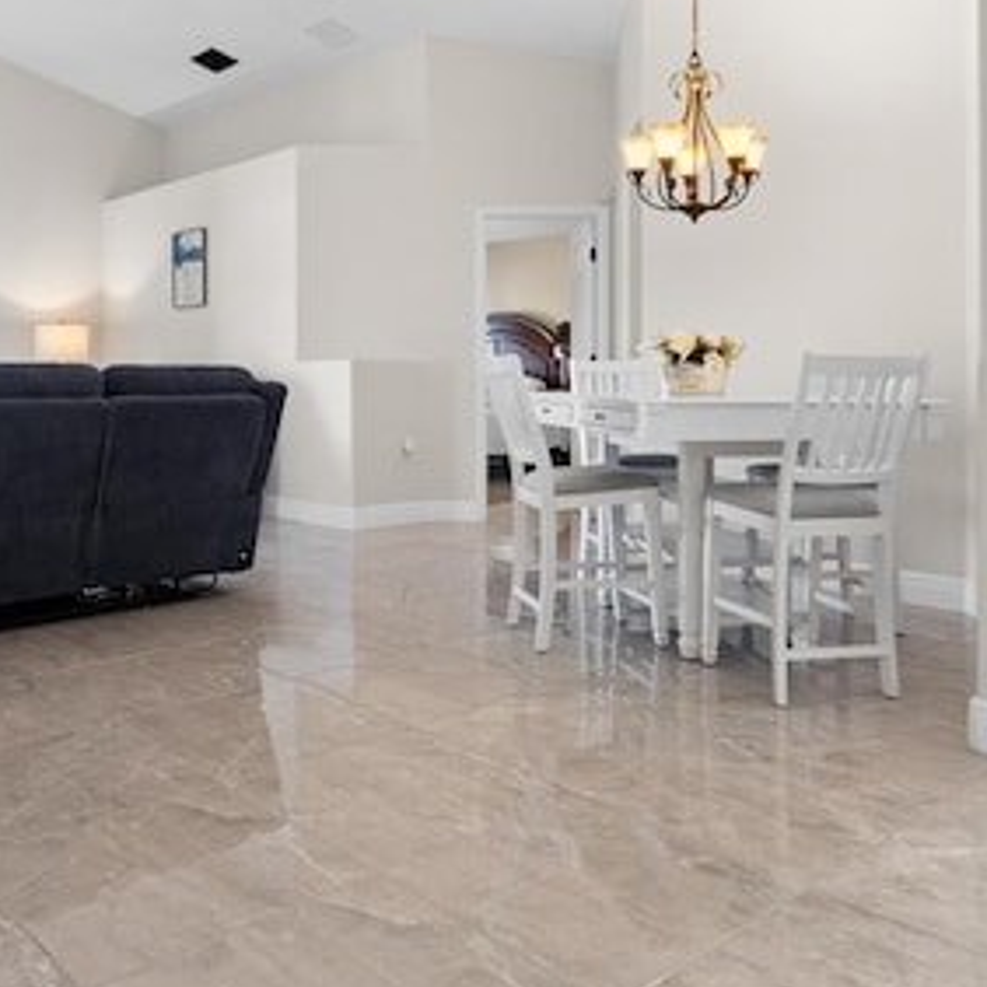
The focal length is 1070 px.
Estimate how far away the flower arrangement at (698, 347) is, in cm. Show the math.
Endpoints: (656, 350), (742, 350)
True size ≈ 31.4 cm
Apparent size = 742 - 656 = 86 px
Distance from the camera = focal length × true size / apparent size = 1070 × 31.4 / 86 = 390.7 cm
